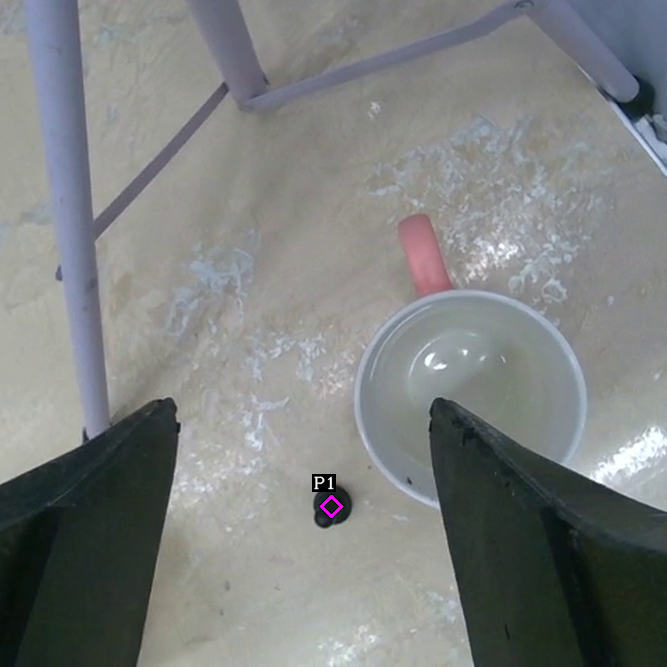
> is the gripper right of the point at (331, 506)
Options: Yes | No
No
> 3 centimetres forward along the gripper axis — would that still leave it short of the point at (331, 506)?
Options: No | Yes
Yes
